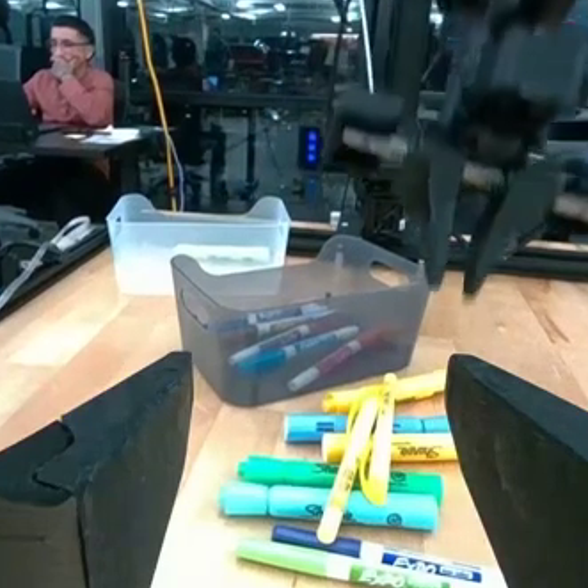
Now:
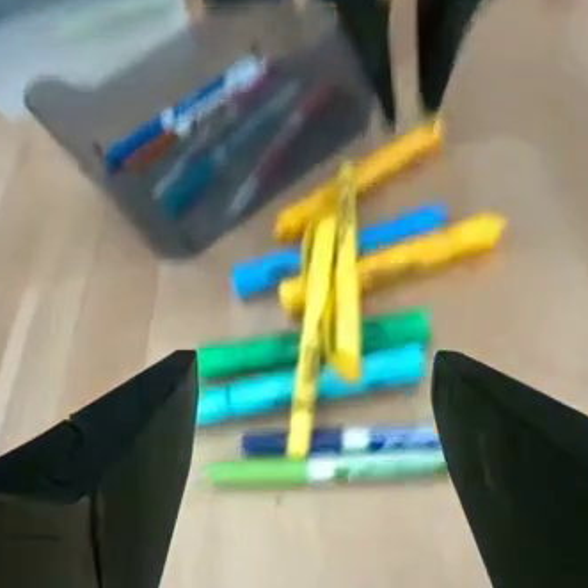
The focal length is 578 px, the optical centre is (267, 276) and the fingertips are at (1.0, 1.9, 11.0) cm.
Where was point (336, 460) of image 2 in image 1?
[353, 561]
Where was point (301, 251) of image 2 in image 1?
[346, 417]
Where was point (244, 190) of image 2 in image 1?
[307, 374]
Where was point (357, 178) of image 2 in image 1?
[397, 386]
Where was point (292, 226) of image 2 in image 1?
[340, 402]
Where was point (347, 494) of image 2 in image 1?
out of view
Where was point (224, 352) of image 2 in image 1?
[268, 464]
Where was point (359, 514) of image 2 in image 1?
out of view
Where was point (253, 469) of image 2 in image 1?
[278, 552]
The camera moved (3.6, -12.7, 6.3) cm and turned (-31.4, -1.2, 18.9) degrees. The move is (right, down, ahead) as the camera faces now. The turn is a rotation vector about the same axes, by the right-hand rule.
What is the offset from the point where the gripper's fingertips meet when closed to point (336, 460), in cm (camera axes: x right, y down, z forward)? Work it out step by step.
In image 1: (353, 561)
Lens distortion: small
Corrected for the turn = (353, 561) rotated by (31.4, 1.2, -18.9) degrees = (388, 189)
Parallax in y = 189 - 460 = -271 px
Pixels from centre = 189 - 276 = -87 px
Depth = (focal length * move down - pixels from centre * move ahead) / parallax = (578 * (-12.7) - (-87) * 6.3) / (-271) = (-7340.6 - (-548.1)) / (-271) = -6792.5 / (-271) = 25.1 cm
Right of the camera = (x - centre x) * depth / focal length = (336 - 267) * 25.1 / 578 = 3.0 cm
Down from the camera = (y - centre y) * depth / focal length = (460 - 276) * 25.1 / 578 = 8.0 cm
From the fingertips = (right, down, depth) - fingertips = (3.0, 8.0, 25.1) - (1.0, 1.9, 11.0) = (2.0, 6.1, 14.1) cm
Between the fingers? no
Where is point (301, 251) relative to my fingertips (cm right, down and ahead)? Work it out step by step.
In image 1: (346, 417)
Lens distortion: small
Corrected for the turn = (346, 417) rotated by (31.4, 1.2, -18.9) degrees = (350, 60)
Parallax in y = 60 - 251 = -191 px
Pixels from centre = 60 - 276 = -216 px
Depth = (focal length * move down - pixels from centre * move ahead) / parallax = (578 * (-12.7) - (-216) * 6.3) / (-191) = (-7340.6 - (-1360.8)) / (-191) = -5979.8 / (-191) = 31.3 cm
Right of the camera = (x - centre x) * depth / focal length = (301 - 267) * 31.3 / 578 = 1.8 cm
Down from the camera = (y - centre y) * depth / focal length = (251 - 276) * 31.3 / 578 = -1.4 cm
From the fingertips = (right, down, depth) - fingertips = (1.8, -1.4, 31.3) - (1.0, 1.9, 11.0) = (0.8, -3.3, 20.3) cm
Between the fingers? no
